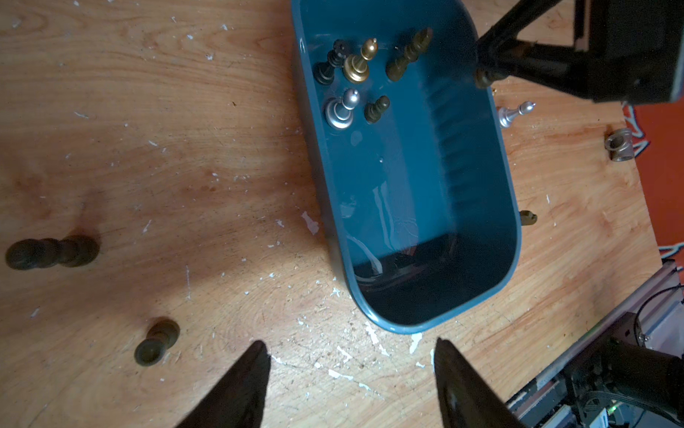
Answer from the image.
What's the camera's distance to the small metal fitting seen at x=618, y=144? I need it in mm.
Around 401 mm.
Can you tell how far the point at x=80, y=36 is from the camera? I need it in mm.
Around 165 mm.
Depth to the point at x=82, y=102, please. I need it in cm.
Around 16.3 cm.
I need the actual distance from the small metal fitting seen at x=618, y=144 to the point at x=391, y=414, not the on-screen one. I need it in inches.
Around 20.8 in.
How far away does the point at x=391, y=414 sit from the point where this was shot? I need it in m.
Around 0.222 m.
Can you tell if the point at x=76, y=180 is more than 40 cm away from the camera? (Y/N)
N.
